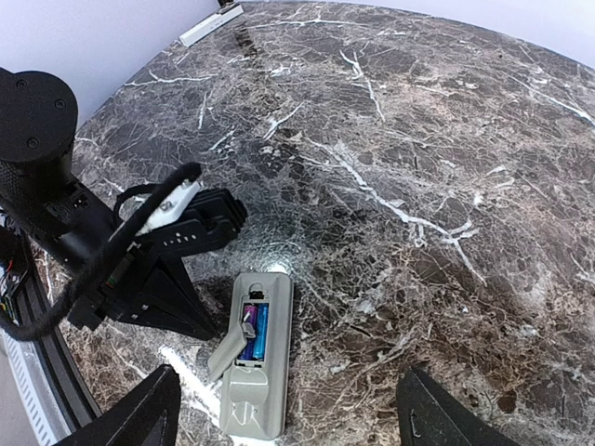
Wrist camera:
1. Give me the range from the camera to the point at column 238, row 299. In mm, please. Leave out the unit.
246
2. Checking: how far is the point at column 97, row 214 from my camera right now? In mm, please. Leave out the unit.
188
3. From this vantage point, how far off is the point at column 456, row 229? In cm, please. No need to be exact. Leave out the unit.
24
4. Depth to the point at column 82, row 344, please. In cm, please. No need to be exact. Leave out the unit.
29
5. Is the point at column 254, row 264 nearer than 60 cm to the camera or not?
Yes.
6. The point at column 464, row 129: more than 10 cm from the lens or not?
Yes.
